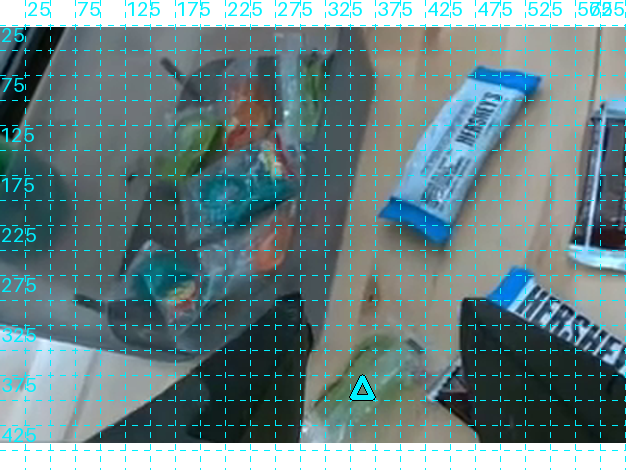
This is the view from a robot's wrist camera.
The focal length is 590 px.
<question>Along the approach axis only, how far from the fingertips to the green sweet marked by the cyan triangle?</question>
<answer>0.105 meters</answer>
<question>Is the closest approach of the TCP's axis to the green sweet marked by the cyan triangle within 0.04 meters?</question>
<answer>no</answer>
